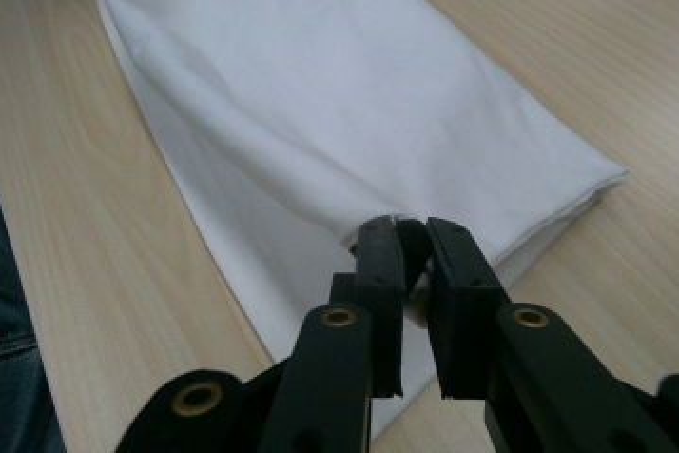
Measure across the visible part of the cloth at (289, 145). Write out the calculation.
Physical size ≈ 18.1 cm
Edges: (184, 196), (482, 55)
Apparent size = √((482 - 184)² + (196 - 55)²) = 330 px
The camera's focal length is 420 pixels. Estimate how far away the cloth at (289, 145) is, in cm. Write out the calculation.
Distance = focal length × physical size / apparent size = 420 × 18.1 / 330 = 23.0 cm
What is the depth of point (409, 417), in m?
0.15
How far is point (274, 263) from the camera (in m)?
0.18
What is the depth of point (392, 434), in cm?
14.8
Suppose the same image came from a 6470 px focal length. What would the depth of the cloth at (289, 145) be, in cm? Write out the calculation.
Distance = focal length × physical size / apparent size = 6470 × 18.1 / 330 = 354.9 cm
